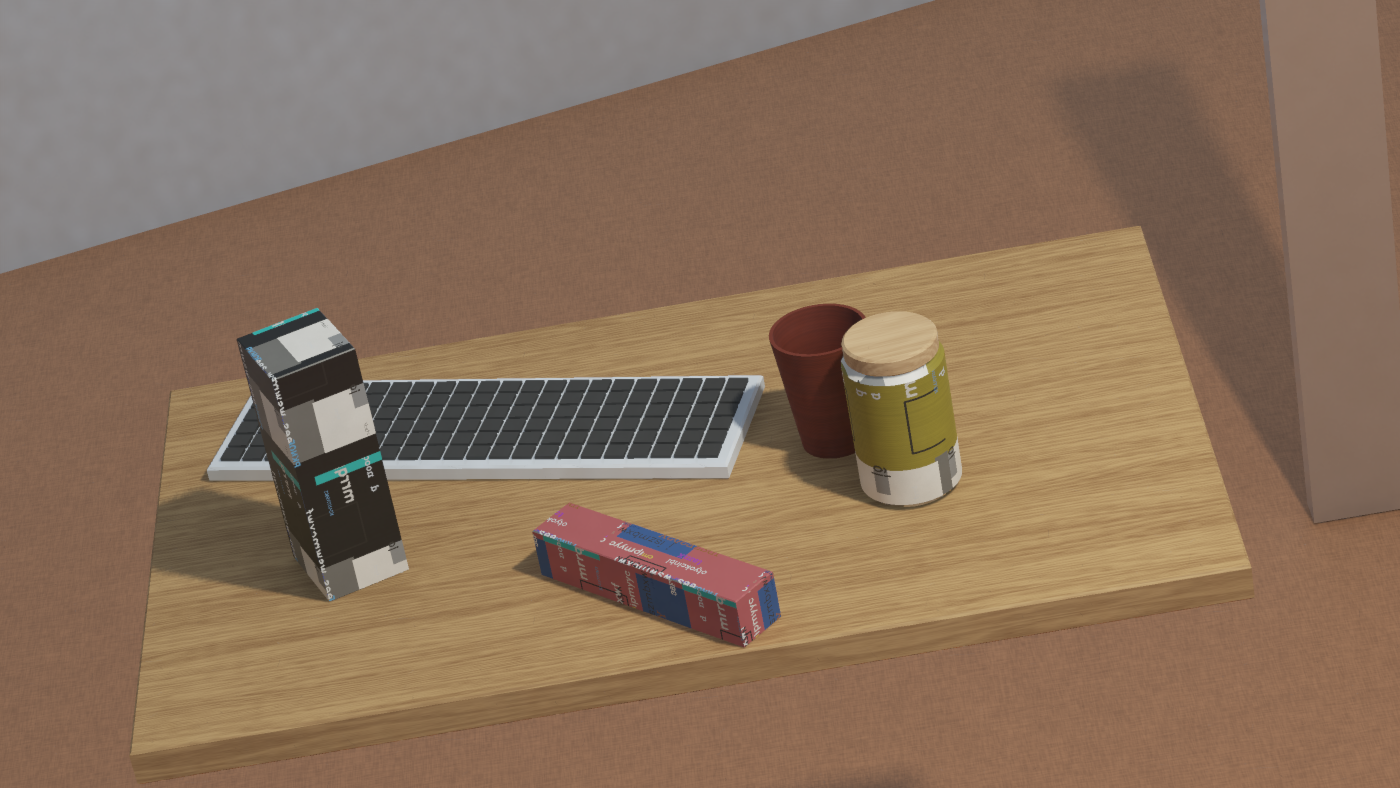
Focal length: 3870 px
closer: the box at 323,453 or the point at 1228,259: The box at 323,453.
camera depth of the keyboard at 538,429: 3.07 m.
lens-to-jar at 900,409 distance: 2.87 m.
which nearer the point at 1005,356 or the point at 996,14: The point at 1005,356.
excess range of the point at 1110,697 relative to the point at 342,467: 1.36 m.
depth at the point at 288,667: 2.87 m.
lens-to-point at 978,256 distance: 3.22 m.
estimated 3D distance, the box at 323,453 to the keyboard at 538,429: 0.24 m.
